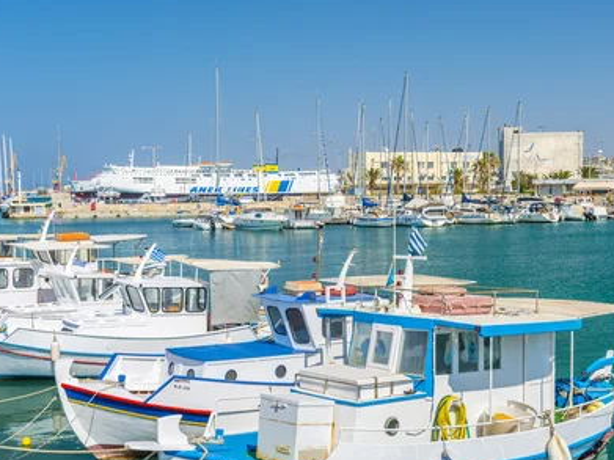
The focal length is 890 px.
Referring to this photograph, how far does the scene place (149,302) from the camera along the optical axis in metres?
24.8

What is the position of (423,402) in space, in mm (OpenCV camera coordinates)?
(1933, 2880, 14901)

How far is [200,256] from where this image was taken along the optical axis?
69.3 metres

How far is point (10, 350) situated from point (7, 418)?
3.70 m

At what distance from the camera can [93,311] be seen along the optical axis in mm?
27215

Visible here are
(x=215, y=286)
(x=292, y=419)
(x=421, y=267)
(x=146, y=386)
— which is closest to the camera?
(x=292, y=419)

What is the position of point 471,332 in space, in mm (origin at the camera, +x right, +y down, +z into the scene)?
(2881, 1789, 15722)

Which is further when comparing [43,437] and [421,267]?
[421,267]

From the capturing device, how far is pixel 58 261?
31082 mm

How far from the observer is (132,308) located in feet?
83.2

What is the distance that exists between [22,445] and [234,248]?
195ft

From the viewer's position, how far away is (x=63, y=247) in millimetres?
30237

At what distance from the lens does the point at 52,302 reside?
30.4 metres

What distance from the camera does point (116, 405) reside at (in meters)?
17.6

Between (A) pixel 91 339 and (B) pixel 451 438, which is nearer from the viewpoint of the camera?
(B) pixel 451 438

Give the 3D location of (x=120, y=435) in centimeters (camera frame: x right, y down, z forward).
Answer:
(-378, 416, 1783)

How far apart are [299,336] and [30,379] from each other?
10956 millimetres

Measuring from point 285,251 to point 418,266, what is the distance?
55.3 feet

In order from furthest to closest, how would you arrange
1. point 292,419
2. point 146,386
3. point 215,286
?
point 215,286, point 146,386, point 292,419

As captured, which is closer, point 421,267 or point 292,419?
point 292,419

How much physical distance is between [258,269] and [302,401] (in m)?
10.9

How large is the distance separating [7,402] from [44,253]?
7726mm

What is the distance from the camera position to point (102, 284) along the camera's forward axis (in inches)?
1139
